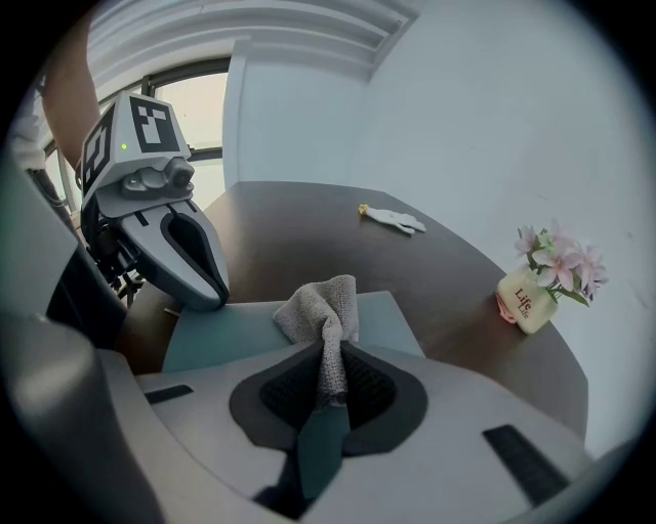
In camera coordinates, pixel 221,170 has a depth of 1127 mm.
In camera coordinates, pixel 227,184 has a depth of 1080 mm.
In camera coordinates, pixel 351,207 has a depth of 481 mm.
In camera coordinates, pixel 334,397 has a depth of 80 mm.
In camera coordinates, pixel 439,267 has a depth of 273 mm.
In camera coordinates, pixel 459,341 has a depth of 145 mm.
